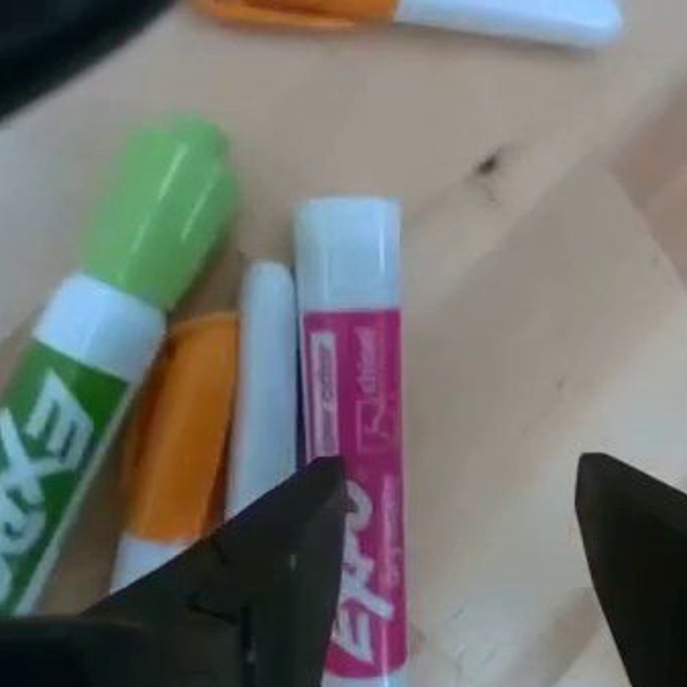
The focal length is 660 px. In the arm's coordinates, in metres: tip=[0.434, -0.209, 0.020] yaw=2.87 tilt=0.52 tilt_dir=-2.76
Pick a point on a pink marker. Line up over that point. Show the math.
Pink marker: pixel (359, 408)
Spot straight below the gripper: (408, 464)
Offset right in the image ~ -0.015 m
Offset up in the image ~ 0.013 m
Image right, in the arm's axes = (cos(yaw), sin(yaw)) = (cos(2.87), sin(2.87)) = (-0.963, 0.268)
Image up, in the arm's axes = (-sin(yaw), cos(yaw)) = (-0.268, -0.963)
Move = offset right * image right + offset up * image up = -0.015 * (-0.963, 0.268) + 0.013 * (-0.268, -0.963) = (0.011, -0.017) m
Target = tip + move = (0.434, -0.209) + (0.011, -0.017) = (0.445, -0.226) m
Distance to move = sqrt(0.011**2 + (-0.017)**2) = 0.02025 m
Lined up before the move (within 0.02 m)? 0.02025 >= 0.02, so no
